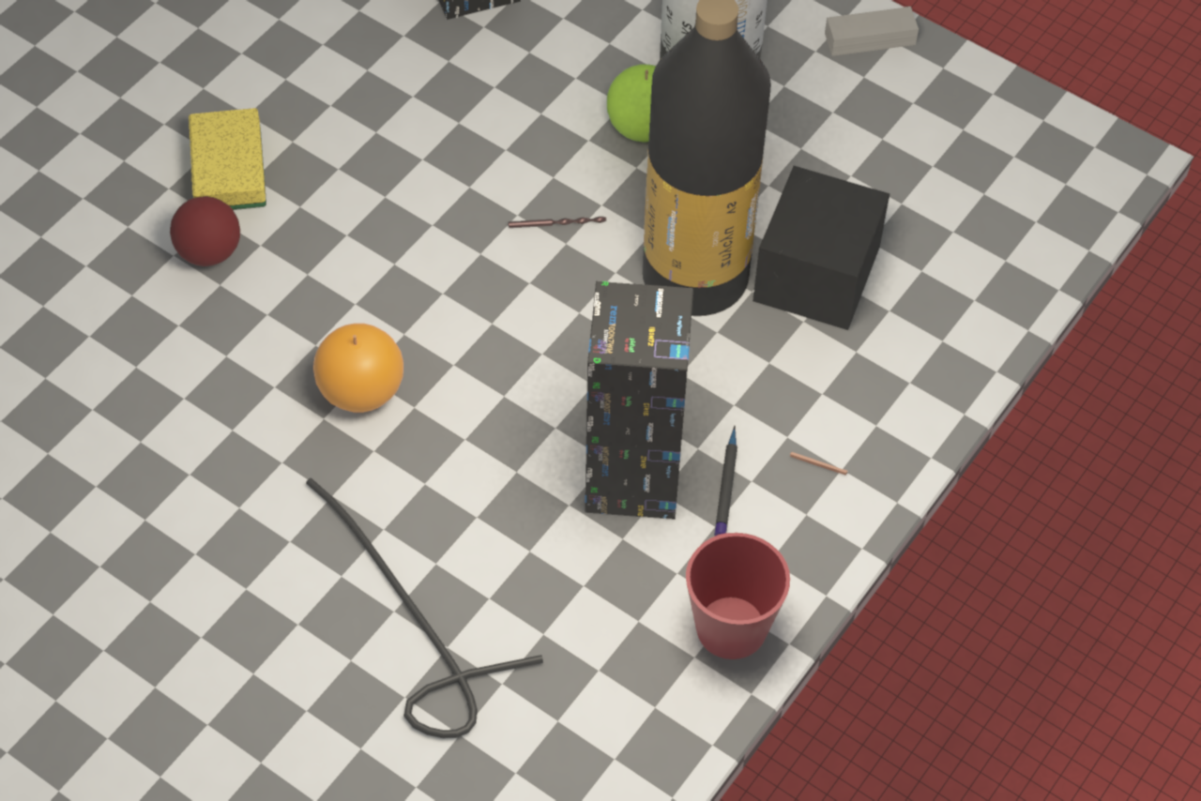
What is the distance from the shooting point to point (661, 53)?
1.962m

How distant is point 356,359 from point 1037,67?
1.589 metres

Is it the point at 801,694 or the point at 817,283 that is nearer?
the point at 817,283

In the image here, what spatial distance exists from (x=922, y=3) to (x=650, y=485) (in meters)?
1.603

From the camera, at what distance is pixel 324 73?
1978 millimetres

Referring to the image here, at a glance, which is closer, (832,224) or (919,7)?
(832,224)

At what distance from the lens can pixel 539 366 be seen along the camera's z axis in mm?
1811

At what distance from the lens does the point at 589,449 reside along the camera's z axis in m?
1.660

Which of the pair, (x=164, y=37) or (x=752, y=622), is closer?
(x=752, y=622)

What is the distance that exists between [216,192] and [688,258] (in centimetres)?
40.1

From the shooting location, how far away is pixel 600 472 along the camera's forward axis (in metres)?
1.685

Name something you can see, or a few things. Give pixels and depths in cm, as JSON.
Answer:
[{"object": "sponge", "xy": [228, 158], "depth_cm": 189.1}, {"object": "ball", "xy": [205, 231], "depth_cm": 181.7}]

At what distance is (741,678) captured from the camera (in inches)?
65.37

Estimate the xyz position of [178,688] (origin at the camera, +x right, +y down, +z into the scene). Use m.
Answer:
(-0.306, 0.209, 1.649)

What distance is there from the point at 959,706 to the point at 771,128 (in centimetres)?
85.5

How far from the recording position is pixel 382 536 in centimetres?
172.2

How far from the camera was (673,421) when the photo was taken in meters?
1.620

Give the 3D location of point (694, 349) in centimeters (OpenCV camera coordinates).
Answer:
(7.6, -4.1, 182.2)
